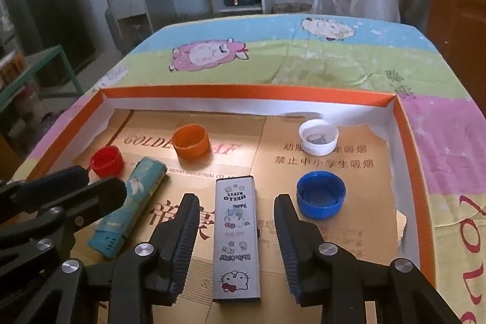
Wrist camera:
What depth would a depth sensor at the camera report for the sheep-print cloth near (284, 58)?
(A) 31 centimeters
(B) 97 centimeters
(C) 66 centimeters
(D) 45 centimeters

A

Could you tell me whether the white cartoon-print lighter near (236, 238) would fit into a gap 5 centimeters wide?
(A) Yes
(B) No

A

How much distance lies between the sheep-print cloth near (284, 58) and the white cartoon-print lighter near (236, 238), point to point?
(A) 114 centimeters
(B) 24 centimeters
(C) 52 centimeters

B

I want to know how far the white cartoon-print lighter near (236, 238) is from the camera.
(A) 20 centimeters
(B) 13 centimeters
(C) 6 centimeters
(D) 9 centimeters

B

